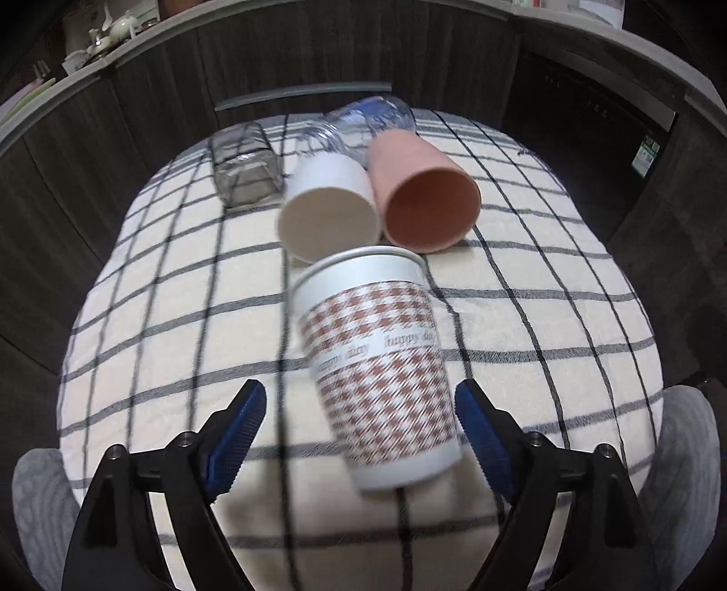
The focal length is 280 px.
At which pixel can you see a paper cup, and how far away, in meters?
(377, 359), 0.100 meters

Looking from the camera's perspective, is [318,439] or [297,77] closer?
[318,439]

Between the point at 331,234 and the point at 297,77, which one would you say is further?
the point at 297,77

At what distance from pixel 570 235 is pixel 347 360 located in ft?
0.913

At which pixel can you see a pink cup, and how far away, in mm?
(423, 196), 200 mm

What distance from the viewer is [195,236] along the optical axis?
0.224 metres

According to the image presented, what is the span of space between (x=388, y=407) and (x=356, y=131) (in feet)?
0.767

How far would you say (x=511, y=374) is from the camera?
15.7 centimetres

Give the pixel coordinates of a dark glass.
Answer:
(248, 171)

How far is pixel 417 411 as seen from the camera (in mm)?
97

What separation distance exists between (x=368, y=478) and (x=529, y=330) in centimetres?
15.1

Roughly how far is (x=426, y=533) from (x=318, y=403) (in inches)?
3.83

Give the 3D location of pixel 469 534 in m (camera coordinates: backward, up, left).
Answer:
(-0.106, -0.124, -0.060)

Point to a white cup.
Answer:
[327,209]

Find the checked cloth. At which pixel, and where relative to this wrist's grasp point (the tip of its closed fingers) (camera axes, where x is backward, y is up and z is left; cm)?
[545,318], offset (-4.6, 2.7, -14.1)

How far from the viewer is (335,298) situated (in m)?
0.106

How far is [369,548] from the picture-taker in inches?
4.16

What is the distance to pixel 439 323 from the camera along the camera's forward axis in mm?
177

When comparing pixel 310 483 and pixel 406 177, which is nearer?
pixel 310 483

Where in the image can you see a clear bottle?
(364, 125)

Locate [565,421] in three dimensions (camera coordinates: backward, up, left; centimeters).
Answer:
(-13.6, -7.4, -13.6)

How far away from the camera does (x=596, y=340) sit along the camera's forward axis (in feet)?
0.543

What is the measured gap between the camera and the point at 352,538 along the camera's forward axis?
0.109 meters
